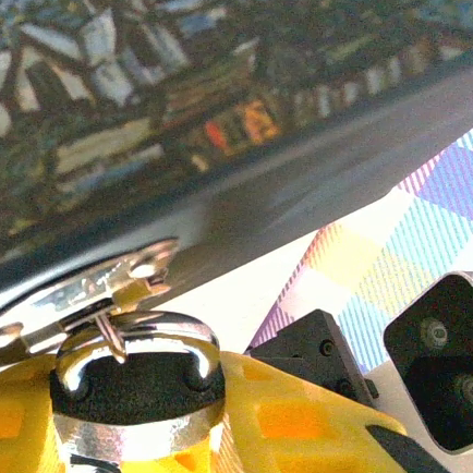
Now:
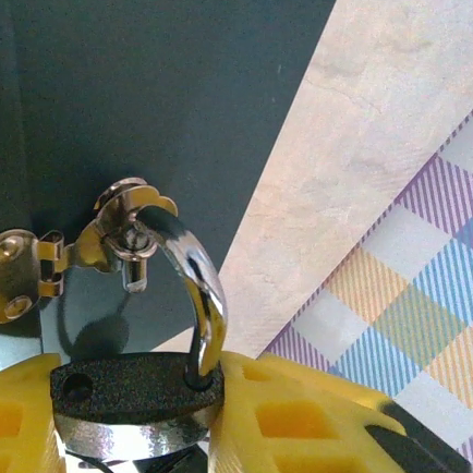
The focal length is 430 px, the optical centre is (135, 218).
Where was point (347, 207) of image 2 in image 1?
hidden
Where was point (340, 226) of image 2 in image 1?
hidden
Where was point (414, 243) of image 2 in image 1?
[381, 208]
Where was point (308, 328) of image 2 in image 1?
[294, 305]
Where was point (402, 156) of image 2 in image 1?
hidden
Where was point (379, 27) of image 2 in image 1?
hidden
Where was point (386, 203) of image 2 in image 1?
hidden
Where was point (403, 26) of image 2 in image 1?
out of view
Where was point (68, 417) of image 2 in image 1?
moved
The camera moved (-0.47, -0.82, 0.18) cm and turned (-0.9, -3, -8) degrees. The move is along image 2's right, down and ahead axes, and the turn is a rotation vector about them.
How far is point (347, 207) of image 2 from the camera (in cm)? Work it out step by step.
In image 1: hidden, so can't triangulate
Depth by eye ≈ 52.3 cm
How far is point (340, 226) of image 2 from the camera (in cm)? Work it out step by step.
In image 1: hidden, so can't triangulate
Depth by eye ≈ 54.8 cm
